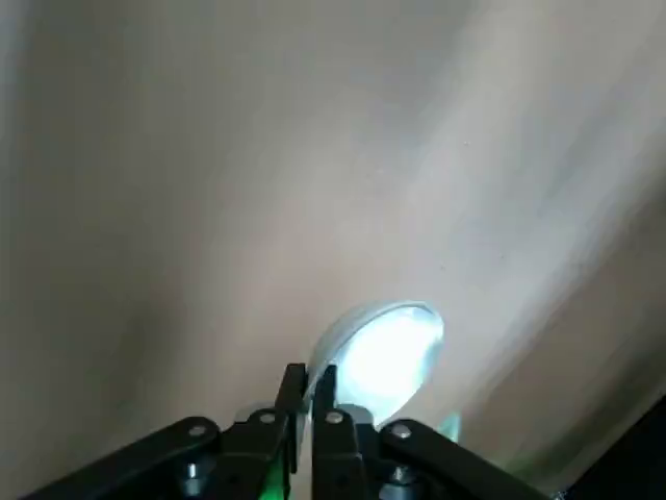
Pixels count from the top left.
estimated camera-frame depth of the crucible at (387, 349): 0.165 metres.
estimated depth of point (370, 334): 0.157 metres.
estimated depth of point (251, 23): 0.255 metres.
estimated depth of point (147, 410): 0.400 metres.
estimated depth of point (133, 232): 0.299 metres.
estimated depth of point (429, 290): 0.464 metres.
